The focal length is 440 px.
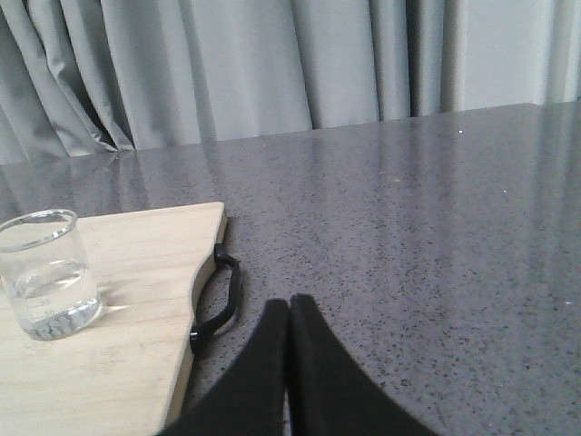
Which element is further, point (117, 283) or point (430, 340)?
point (117, 283)

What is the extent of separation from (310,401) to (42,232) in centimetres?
24.8

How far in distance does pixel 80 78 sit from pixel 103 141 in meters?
0.100

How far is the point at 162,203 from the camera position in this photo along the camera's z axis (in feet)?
1.603

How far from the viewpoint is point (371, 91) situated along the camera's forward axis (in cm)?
70.7

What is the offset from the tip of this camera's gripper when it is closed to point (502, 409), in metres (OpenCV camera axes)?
(0.090, 0.055, 0.077)

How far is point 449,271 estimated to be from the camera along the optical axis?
0.301 metres

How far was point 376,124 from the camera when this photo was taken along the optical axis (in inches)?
27.84

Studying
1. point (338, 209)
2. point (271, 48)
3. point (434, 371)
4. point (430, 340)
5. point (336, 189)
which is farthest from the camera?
point (271, 48)

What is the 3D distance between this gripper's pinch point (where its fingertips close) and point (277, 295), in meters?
0.183

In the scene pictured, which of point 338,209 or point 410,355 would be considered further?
point 338,209

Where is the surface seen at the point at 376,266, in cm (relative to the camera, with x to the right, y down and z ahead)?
(5.9, 4.1, 31.7)

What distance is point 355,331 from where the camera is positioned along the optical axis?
0.835ft

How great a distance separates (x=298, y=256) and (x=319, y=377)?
0.266 meters

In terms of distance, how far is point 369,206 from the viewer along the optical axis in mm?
416

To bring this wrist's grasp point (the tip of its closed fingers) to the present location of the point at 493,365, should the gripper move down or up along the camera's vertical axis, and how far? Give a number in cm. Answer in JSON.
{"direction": "down", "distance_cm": 4.5}

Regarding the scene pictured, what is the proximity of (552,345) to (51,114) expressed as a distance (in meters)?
0.740

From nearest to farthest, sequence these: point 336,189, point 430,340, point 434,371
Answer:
1. point 434,371
2. point 430,340
3. point 336,189

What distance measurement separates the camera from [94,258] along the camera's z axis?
0.342 metres

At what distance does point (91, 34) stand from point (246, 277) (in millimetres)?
520

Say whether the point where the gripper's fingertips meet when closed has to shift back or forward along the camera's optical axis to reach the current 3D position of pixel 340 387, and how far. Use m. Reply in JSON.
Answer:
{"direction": "back", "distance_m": 0.043}

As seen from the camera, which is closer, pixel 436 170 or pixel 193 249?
pixel 193 249

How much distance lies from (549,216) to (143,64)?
1.950 feet

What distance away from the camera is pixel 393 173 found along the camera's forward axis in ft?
1.612

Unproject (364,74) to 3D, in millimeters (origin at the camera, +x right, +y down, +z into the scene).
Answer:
(110, -209, 695)

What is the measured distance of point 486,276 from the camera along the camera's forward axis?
0.289 m

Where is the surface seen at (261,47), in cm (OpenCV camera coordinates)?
(-4.8, -24.4, 67.7)
